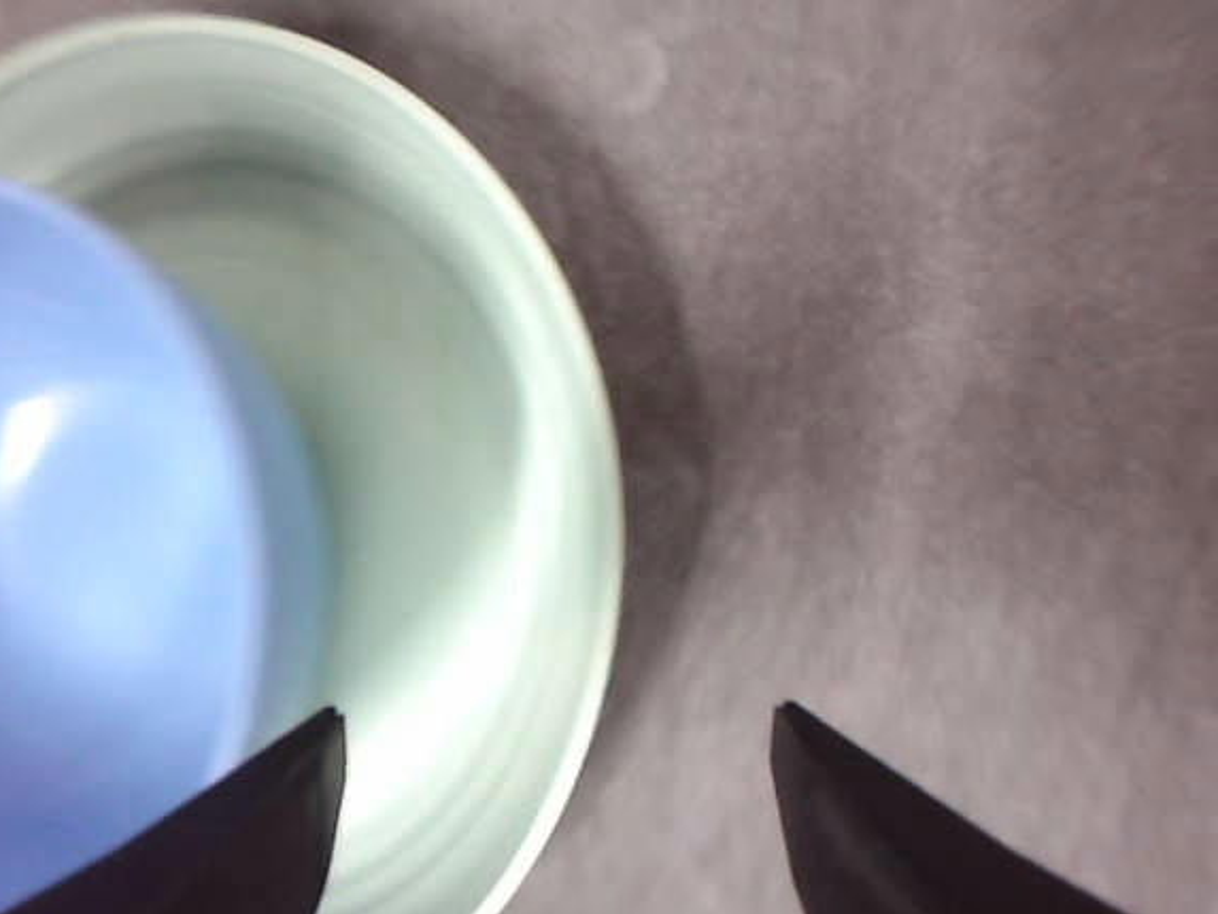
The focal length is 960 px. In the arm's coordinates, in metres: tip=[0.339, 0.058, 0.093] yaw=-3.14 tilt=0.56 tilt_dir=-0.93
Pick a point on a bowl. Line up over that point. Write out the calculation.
Bowl: pixel (30, 553)
Spot straight below the gripper: (671, 687)
Gap right in the image ≈ -0.145 m
Gap up in the image ≈ 0.024 m
Image right, in the arm's axes = (cos(yaw), sin(yaw)) = (cos(-3.14), sin(-3.14)) = (-1.000, -0.002)
Image up, in the arm's axes = (-sin(yaw), cos(yaw)) = (0.002, -1.000)
Move = gap right · image right + gap up · image up = -0.145 · (-1.000, -0.002) + 0.024 · (0.002, -1.000) = (0.145, -0.024) m
New position = tip + move = (0.339, 0.058) + (0.145, -0.024) = (0.484, 0.034) m
Distance to move = √(0.145² + (-0.024)²) = 0.147 m
Already lined up (within 0.02 m)? 0.147 ≥ 0.02, so no
